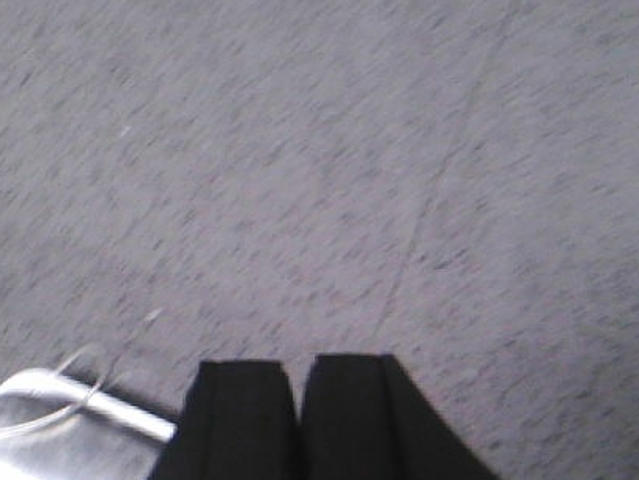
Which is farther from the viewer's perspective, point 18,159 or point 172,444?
point 18,159

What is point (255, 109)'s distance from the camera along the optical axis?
1.209 feet

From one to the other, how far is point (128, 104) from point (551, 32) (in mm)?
206

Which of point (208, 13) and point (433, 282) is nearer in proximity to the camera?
point (433, 282)

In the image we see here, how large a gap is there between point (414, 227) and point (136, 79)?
16.4 centimetres

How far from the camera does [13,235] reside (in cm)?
36.5

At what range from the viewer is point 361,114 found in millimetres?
357

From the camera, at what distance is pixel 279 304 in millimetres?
331

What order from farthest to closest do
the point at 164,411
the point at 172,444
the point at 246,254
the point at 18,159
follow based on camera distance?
the point at 18,159 > the point at 246,254 > the point at 164,411 > the point at 172,444

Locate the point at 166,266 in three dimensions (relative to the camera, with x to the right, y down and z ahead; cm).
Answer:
(-6.9, 1.2, 34.6)

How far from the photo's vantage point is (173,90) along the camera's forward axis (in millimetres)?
381

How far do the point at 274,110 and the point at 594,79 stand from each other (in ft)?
0.473

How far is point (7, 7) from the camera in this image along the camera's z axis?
0.423 m

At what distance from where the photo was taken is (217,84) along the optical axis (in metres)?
0.378

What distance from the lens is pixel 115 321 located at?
0.340 m

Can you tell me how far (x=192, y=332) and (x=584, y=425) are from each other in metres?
0.160

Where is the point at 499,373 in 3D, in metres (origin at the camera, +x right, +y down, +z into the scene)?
(0.070, 0.052, 0.306)

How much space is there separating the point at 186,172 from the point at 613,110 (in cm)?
19.2

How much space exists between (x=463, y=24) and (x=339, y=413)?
0.985ft

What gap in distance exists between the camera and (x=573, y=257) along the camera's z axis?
31.6 centimetres

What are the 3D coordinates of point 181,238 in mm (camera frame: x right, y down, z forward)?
(-63, -1, 350)

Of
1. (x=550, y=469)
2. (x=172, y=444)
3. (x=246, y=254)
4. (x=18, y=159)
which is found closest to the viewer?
(x=172, y=444)

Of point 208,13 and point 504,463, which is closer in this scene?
point 504,463
